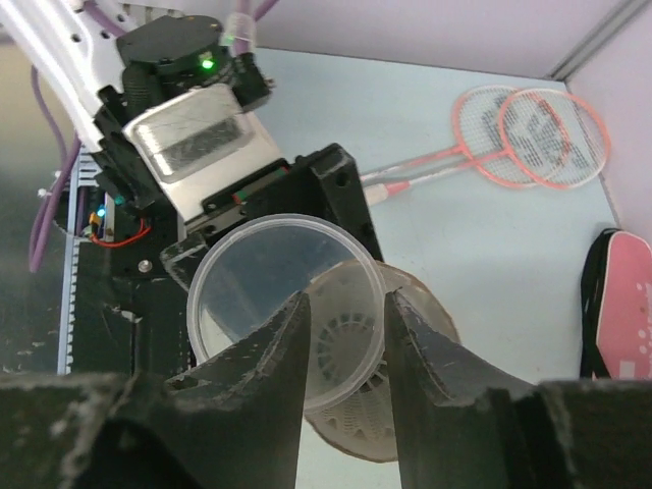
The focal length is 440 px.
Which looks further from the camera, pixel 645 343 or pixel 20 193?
pixel 645 343

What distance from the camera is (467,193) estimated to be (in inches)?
26.73

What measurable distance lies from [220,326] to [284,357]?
76 millimetres

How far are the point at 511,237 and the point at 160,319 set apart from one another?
0.52 m

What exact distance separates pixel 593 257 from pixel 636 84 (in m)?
0.32

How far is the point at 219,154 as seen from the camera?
18.1 cm

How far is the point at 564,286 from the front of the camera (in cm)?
66.5

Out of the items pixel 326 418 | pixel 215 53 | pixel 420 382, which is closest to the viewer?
pixel 420 382

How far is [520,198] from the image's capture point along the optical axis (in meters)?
0.70

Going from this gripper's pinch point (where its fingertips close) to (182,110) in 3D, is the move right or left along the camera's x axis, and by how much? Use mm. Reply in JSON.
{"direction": "left", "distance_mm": 62}

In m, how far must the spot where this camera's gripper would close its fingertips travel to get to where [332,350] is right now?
0.02

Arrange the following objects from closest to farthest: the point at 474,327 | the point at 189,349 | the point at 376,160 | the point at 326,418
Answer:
the point at 326,418
the point at 189,349
the point at 474,327
the point at 376,160

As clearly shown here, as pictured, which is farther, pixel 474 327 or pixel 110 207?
pixel 474 327

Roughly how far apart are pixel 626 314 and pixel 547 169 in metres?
0.26

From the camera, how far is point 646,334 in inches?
25.40

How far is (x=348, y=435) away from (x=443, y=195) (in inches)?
22.20

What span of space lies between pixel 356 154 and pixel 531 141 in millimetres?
330

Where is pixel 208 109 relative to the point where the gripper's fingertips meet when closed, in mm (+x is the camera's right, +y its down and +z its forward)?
(-52, -71, 25)

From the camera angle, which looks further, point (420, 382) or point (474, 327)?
point (474, 327)

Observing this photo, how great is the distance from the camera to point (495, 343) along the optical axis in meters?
0.60

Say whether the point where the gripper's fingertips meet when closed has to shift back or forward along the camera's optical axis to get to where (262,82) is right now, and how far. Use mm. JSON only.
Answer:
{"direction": "forward", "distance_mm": 36}

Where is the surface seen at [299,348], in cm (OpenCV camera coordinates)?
(-0.6, 2.4, 10.2)

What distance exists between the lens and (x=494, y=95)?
76.7 centimetres

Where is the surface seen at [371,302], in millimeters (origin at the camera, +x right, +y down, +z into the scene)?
(16, 20, 151)

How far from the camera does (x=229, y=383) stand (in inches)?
2.94

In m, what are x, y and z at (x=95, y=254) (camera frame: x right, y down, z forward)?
(-0.261, 0.011, 0.507)

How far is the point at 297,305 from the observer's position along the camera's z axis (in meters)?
0.12
